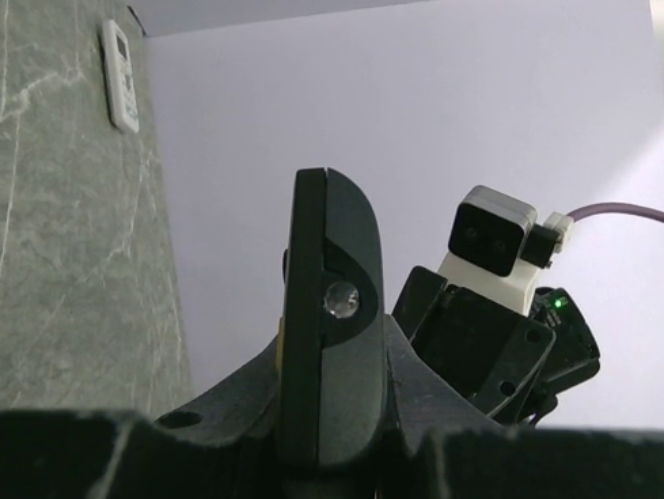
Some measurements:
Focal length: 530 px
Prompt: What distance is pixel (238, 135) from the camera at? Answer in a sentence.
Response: It's roughly 88.3 centimeters from the lens.

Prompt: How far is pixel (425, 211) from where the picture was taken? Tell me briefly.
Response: Depth: 87.0 centimeters.

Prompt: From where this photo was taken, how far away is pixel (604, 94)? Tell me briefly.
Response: Maybe 89.5 centimeters.

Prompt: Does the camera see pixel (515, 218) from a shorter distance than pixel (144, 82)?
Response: yes

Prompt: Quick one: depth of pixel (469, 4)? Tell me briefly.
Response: Maybe 90.7 centimeters.

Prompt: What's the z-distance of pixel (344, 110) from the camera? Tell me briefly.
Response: Approximately 89.0 centimeters.

